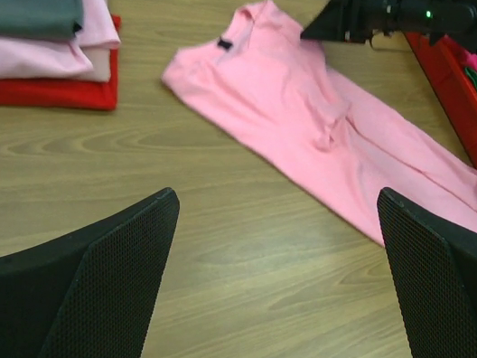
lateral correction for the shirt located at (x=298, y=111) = Right by 18 millimetres.
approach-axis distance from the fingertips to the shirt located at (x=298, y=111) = 302 millimetres.
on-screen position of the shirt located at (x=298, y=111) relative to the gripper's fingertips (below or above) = Above.
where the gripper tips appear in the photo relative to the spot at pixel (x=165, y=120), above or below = Below.
